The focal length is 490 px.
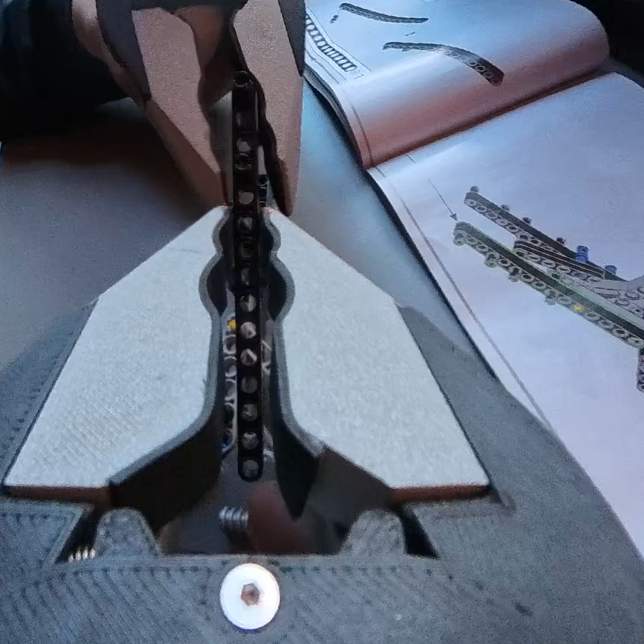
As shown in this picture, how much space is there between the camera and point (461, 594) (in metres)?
0.057

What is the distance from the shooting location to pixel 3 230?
11.37 inches

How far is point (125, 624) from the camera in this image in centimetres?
5.0

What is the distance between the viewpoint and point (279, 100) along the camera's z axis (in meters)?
0.208

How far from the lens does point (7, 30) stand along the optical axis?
0.271 metres

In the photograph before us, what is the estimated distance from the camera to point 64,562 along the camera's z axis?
0.057m

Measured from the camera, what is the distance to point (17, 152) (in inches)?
12.88

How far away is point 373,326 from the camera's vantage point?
94 mm

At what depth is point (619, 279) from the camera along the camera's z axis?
0.205 m

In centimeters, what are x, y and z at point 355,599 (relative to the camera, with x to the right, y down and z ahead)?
(0.2, 2.7, 5.5)
